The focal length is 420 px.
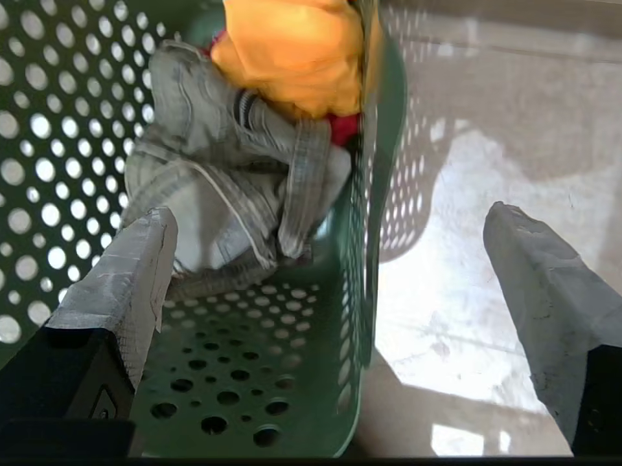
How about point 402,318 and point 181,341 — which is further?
point 402,318

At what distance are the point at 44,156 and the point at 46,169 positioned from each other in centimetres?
1.0

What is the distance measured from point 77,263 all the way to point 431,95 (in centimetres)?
40.5

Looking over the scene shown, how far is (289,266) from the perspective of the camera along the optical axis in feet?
1.72

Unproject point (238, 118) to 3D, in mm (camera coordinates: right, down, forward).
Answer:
(-67, -104, 380)

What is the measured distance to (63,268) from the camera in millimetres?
365

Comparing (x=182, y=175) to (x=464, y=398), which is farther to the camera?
(x=464, y=398)

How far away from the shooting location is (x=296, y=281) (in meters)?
0.53

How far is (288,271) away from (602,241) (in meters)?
0.37

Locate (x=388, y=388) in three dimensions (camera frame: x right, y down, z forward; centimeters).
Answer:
(10.6, 21.4, 57.6)

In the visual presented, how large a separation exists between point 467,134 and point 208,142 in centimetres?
28.4

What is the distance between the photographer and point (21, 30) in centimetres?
31.4

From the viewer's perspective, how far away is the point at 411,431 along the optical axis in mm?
581

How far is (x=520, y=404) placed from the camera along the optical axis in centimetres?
54.3

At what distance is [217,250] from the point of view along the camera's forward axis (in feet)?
1.40

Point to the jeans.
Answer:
(217,193)

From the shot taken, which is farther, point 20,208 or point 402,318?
point 402,318

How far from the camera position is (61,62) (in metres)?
0.35
